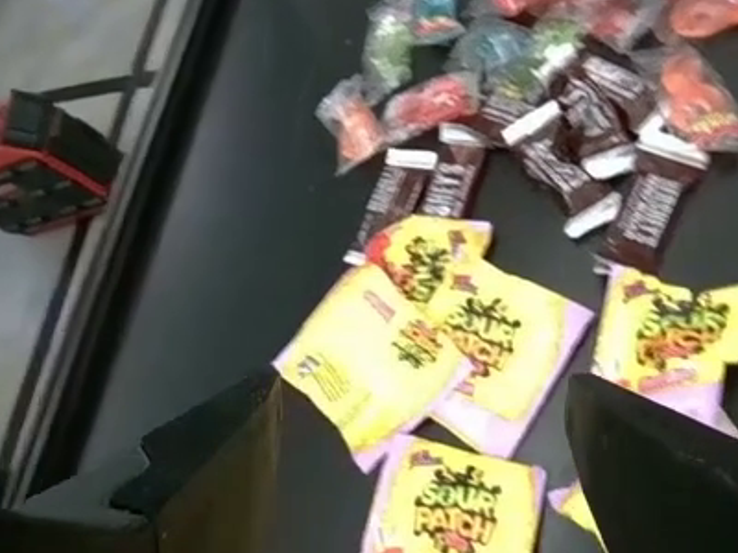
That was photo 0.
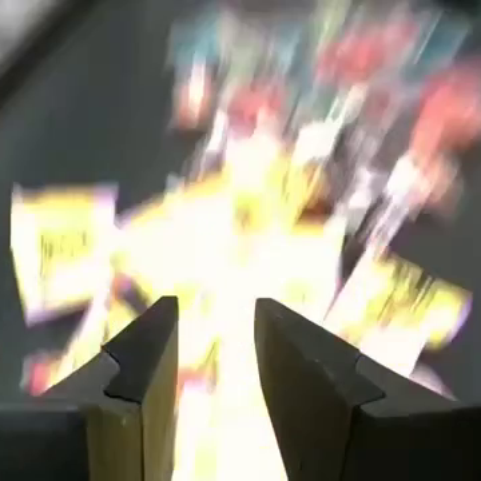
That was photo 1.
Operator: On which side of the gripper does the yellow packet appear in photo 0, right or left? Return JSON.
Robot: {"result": "right"}
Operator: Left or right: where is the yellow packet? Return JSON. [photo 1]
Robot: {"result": "left"}
